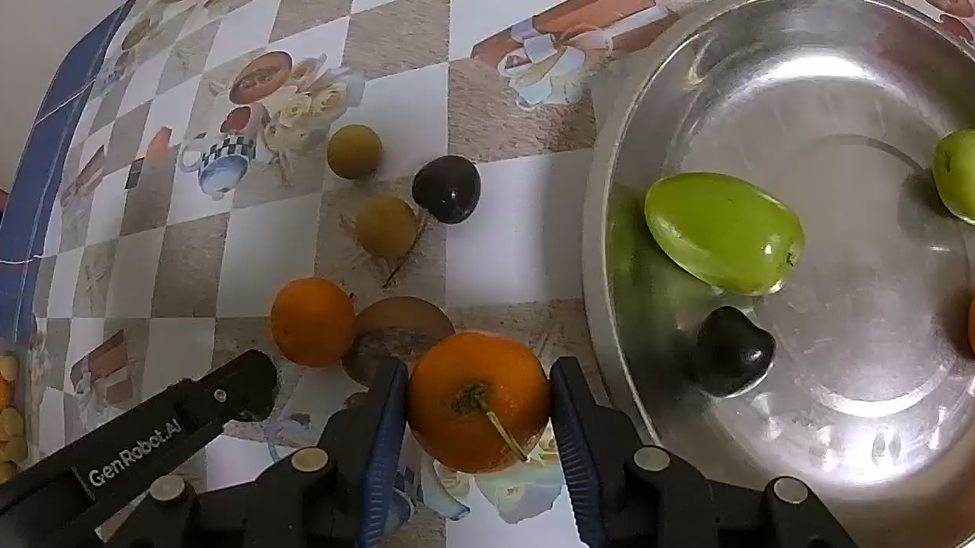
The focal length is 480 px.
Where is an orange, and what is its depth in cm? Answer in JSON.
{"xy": [313, 315], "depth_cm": 17.7}
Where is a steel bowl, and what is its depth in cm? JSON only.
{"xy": [823, 94], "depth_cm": 16.0}
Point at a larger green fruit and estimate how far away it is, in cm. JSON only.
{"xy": [719, 228], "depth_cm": 13.6}
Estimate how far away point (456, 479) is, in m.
0.166
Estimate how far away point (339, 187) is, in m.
0.226
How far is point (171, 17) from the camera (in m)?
0.373
